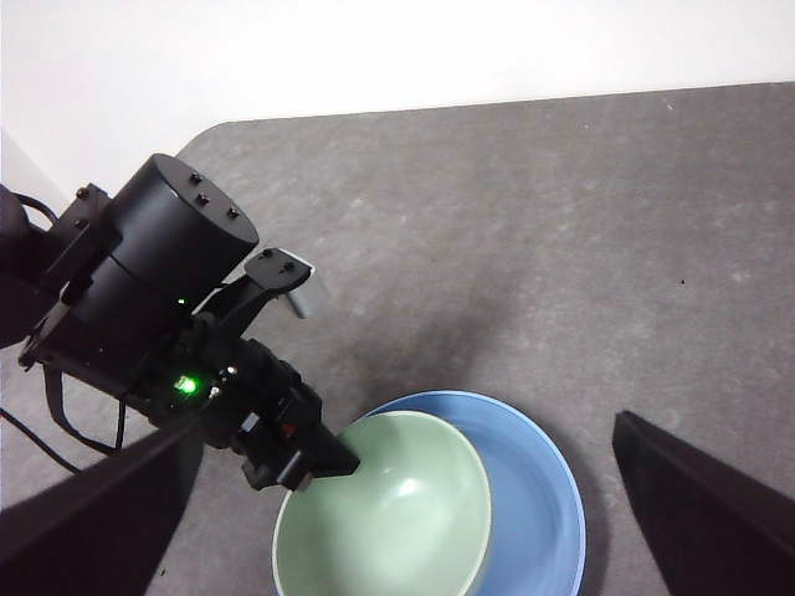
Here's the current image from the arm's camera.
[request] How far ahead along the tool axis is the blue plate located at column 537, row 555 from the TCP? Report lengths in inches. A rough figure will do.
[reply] The blue plate located at column 537, row 555: 6 inches.
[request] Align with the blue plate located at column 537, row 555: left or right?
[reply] From what I can see, right.
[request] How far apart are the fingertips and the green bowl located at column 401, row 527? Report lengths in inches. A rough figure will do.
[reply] Distance is 11 inches.
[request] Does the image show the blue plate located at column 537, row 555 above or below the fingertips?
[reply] In the image, the blue plate located at column 537, row 555 is below the fingertips.
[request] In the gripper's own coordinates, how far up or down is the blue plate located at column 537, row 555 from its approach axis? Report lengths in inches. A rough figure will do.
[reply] Just 8 inches down.
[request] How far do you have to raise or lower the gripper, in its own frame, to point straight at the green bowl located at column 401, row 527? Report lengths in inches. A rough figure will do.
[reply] Move 8 inches down.
